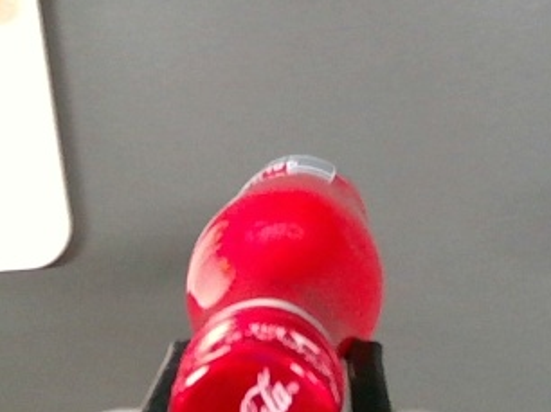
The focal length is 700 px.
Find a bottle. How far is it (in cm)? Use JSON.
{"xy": [285, 276], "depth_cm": 13.5}
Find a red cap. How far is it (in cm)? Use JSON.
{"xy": [256, 393], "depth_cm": 10.2}
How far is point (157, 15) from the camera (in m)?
0.50
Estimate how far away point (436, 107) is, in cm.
48.5
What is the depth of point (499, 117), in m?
0.48
